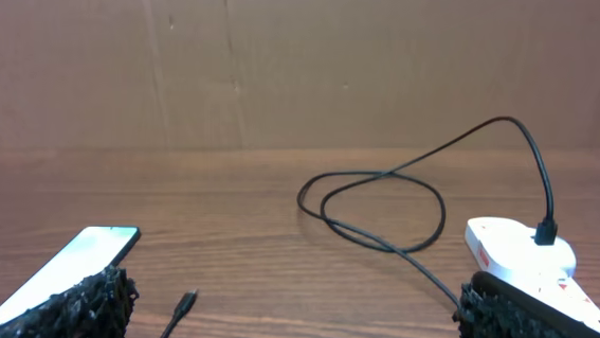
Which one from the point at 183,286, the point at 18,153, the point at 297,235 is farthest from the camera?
the point at 18,153

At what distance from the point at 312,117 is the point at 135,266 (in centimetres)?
36.4

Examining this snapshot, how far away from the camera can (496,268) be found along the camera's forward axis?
0.282 m

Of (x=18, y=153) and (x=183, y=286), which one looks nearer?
(x=183, y=286)

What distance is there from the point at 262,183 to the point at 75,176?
0.329 metres

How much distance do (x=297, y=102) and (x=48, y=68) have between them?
462 millimetres

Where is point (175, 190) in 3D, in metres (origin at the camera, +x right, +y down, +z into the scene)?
(-0.187, 0.032, 0.515)

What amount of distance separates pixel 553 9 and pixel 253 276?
55.6cm

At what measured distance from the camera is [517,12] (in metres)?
0.496

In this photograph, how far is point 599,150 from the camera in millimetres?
550

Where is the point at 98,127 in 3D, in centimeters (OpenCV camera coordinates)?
(-39.0, -8.0, 66.3)

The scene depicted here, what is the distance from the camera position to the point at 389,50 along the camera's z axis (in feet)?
1.773

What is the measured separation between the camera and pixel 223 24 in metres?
0.551

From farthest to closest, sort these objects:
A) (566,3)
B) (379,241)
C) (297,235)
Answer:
(566,3), (297,235), (379,241)

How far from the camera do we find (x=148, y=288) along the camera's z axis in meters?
0.342

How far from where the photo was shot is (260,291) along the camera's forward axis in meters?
0.330

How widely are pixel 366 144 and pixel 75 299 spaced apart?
57.2 cm

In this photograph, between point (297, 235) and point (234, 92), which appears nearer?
point (297, 235)

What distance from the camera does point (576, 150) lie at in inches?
21.85

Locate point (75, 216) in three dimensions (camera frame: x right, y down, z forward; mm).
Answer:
(-306, 65, 467)

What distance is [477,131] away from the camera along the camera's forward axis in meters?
0.583

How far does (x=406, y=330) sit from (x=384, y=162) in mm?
315

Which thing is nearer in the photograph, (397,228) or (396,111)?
(397,228)
